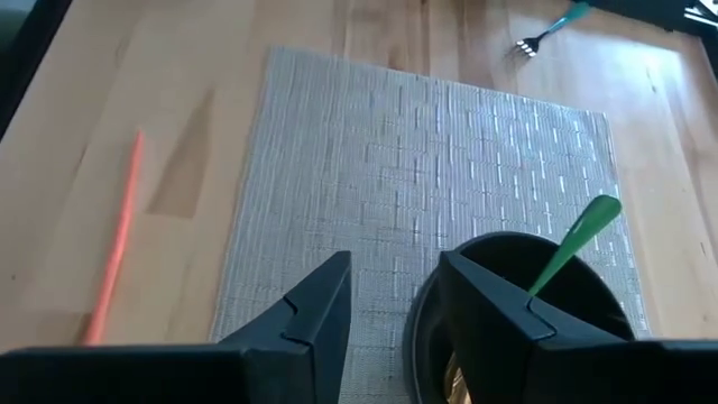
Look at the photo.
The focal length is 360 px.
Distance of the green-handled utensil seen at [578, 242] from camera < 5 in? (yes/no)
No

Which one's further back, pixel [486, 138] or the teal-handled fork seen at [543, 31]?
teal-handled fork seen at [543, 31]

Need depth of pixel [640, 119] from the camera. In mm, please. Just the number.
416

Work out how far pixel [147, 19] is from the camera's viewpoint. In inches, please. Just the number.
12.1

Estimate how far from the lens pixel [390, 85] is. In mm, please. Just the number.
345

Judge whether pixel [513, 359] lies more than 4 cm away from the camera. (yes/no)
Yes

